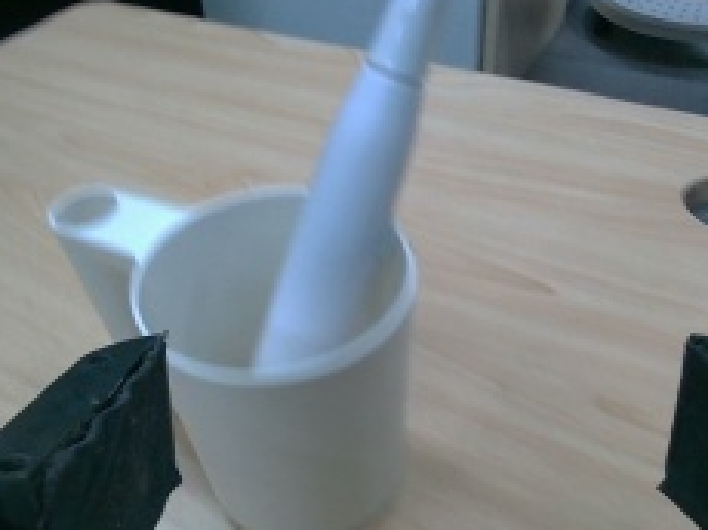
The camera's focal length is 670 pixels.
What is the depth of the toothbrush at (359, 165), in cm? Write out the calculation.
Physical size ~ 2.1 cm
Edge pixels: (323, 154), (402, 180)
Size in pixels = sqrt((402 - 323)**2 + (180 - 154)**2) = 83 px
Depth = focal length * physical size / size in pixels = 670 * 2.1 / 83 = 17.0 cm
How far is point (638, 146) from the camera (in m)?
0.385
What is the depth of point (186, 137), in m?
0.424
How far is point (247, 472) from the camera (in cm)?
19.5
